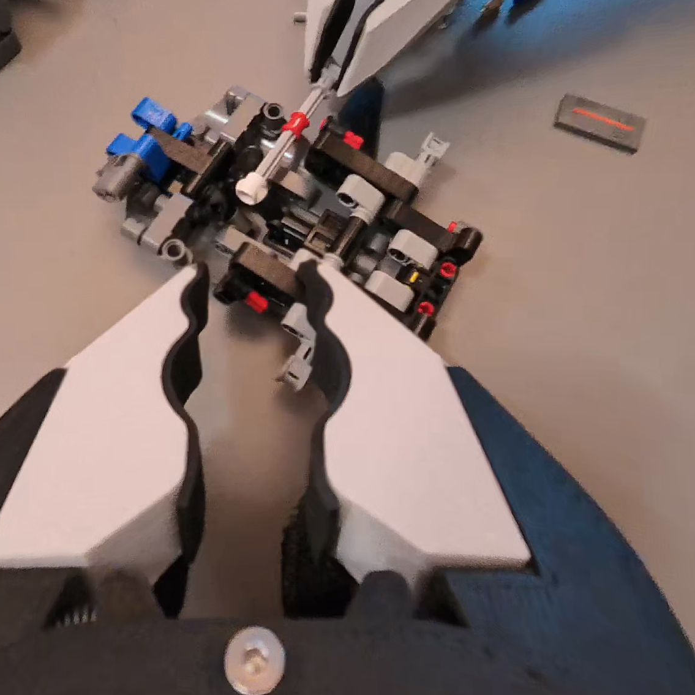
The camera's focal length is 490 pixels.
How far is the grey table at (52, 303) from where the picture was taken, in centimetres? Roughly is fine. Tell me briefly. Looking through the camera, the grey table at (52, 303) is about 16 centimetres away.
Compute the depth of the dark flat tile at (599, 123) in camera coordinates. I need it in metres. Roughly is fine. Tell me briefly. The dark flat tile at (599, 123) appears at a camera distance of 0.21 metres.
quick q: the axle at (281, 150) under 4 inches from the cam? No.
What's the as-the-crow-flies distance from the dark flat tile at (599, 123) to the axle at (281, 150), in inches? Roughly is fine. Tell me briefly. The distance from the dark flat tile at (599, 123) to the axle at (281, 150) is 5 inches.
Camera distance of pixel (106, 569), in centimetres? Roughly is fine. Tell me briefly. In camera coordinates, pixel (106, 569) has a depth of 6 centimetres.
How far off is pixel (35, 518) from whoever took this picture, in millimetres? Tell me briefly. The camera is separated from pixel (35, 518) by 61 millimetres.
